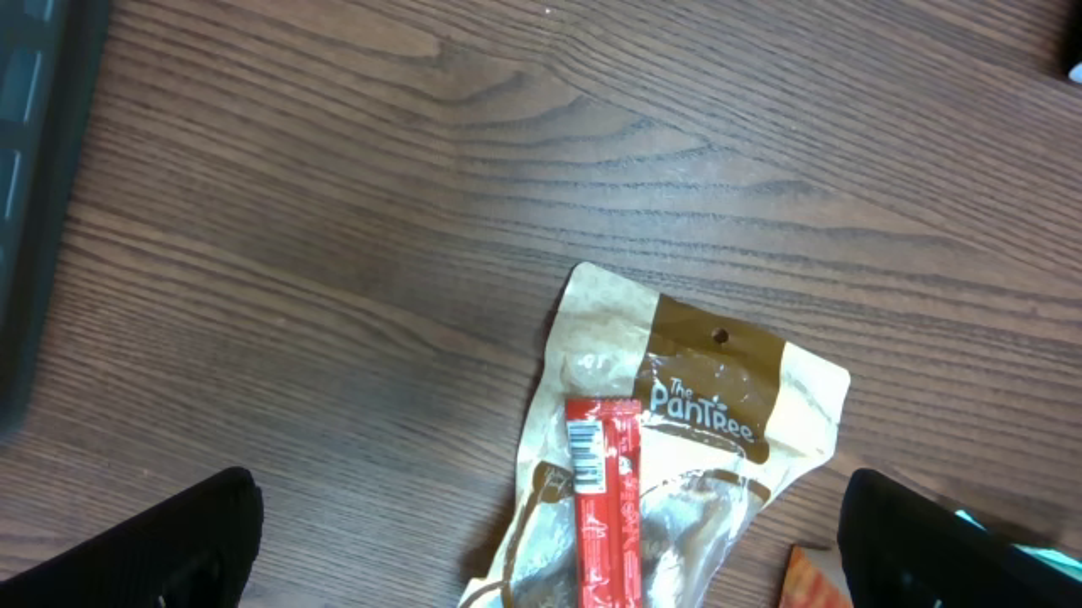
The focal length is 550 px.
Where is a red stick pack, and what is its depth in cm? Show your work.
Position in the image: (602, 419)
Endpoints: (578, 503), (638, 502)
Size in the image = √((638 - 578)² + (503 - 502)²) = 60 px
Real size ≈ 2.7 cm
Distance = focal length · real size / size in the image = 550 · 2.7 / 60 = 24.8 cm
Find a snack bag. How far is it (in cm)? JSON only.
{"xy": [737, 394], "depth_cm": 25.7}
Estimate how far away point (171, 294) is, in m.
0.254
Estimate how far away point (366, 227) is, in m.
0.255
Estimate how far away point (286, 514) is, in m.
0.275
